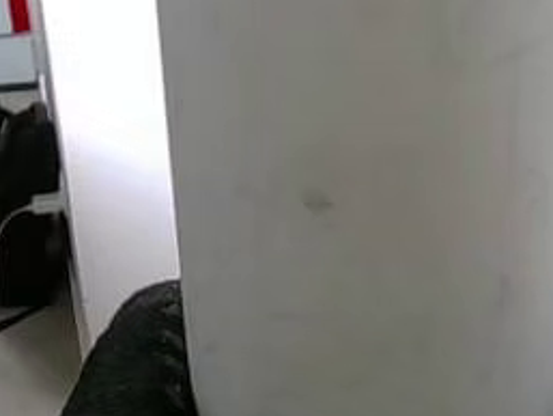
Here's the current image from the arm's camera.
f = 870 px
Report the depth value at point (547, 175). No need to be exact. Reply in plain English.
Approximately 2 in.

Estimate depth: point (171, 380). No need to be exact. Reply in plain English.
Estimated at 3 in.

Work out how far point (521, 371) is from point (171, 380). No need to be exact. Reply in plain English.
I'd say 1 in.

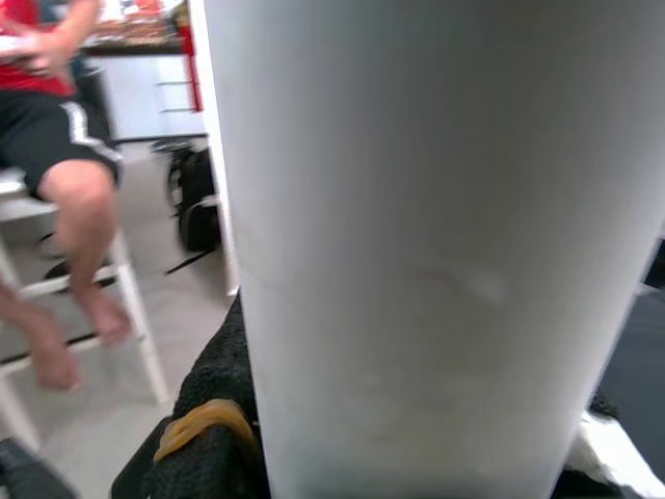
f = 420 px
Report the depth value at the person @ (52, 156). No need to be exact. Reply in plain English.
Approximately 34 in.

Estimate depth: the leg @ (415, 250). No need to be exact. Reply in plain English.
Estimated at 2 in.

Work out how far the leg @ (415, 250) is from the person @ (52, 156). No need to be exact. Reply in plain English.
I'd say 40 in.

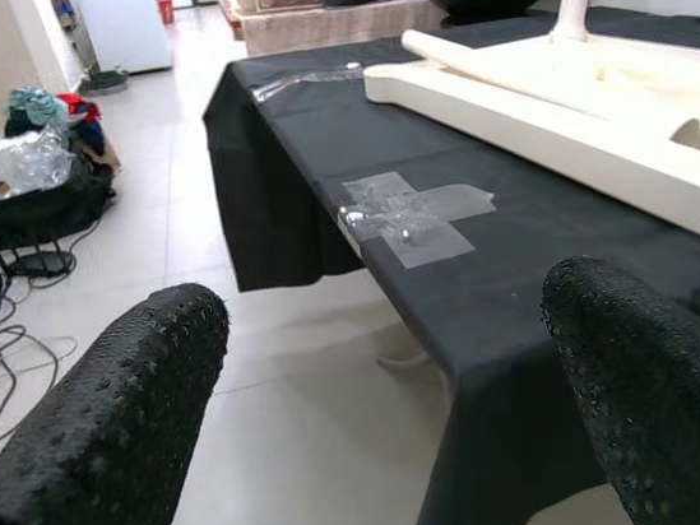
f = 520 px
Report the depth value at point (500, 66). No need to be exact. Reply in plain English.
Approximately 23 in.

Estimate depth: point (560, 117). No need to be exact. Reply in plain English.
Estimated at 18 in.

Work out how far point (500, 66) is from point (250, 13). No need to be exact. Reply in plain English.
I'd say 39 in.

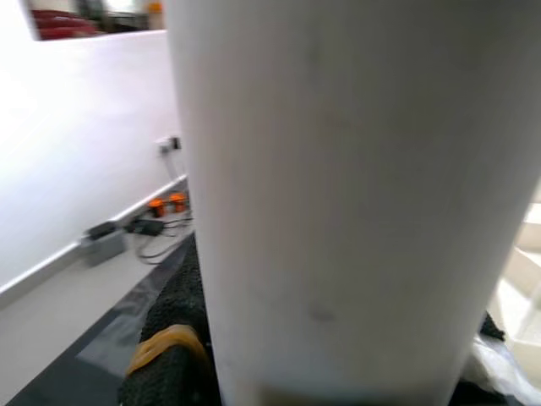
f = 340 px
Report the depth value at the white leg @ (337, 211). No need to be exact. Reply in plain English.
Approximately 2 in.

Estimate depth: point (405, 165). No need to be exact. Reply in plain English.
Estimated at 2 in.

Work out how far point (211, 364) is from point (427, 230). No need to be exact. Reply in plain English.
I'd say 2 in.

